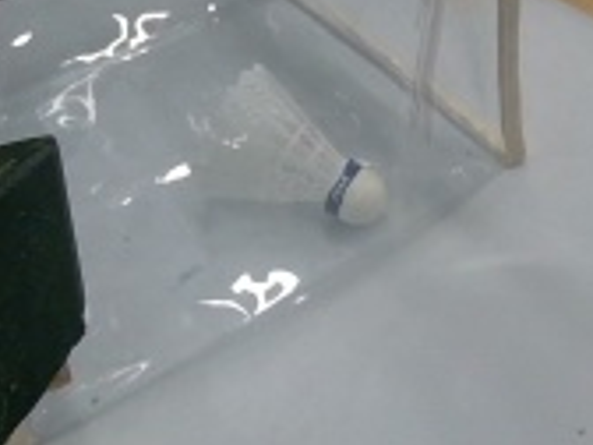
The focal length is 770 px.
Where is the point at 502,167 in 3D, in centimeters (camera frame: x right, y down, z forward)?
(9.9, -2.6, 35.7)

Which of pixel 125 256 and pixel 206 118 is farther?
pixel 206 118

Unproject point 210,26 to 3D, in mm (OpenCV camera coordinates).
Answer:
(-50, -116, 459)

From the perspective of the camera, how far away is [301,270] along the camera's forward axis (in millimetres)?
333

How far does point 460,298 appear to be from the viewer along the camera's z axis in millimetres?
313

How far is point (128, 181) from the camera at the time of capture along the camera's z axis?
383mm

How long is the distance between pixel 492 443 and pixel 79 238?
0.202 m

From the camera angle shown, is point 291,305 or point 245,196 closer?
point 291,305

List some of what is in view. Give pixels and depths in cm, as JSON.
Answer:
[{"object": "shuttlecock", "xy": [287, 164], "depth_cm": 37.9}]

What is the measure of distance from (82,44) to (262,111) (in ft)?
0.398

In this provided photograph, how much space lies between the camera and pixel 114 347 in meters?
0.319

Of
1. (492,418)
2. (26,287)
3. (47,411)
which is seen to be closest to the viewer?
(26,287)

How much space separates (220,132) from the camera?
40.0 cm

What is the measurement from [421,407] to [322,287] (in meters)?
0.068

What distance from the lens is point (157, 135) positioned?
0.403m

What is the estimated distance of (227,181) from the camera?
1.230 feet

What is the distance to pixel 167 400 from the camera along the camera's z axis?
0.303m
